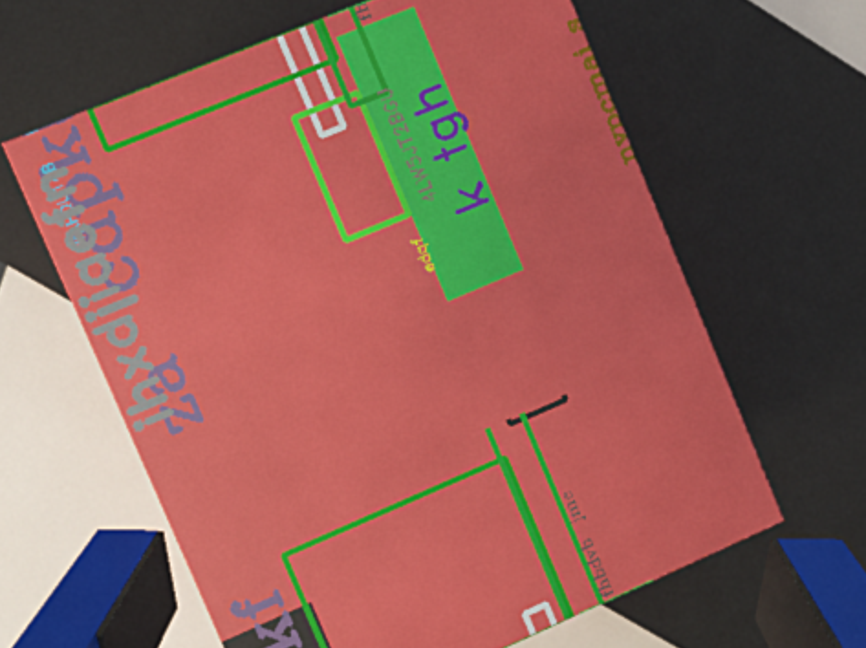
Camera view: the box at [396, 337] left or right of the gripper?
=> left
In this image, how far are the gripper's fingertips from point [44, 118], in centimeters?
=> ~25.0cm
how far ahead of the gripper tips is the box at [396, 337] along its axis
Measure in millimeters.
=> ~87mm
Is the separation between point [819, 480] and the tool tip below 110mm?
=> no
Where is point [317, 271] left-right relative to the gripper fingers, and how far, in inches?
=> 1.7in to the left
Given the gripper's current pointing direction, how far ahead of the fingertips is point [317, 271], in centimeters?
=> ~9.2cm
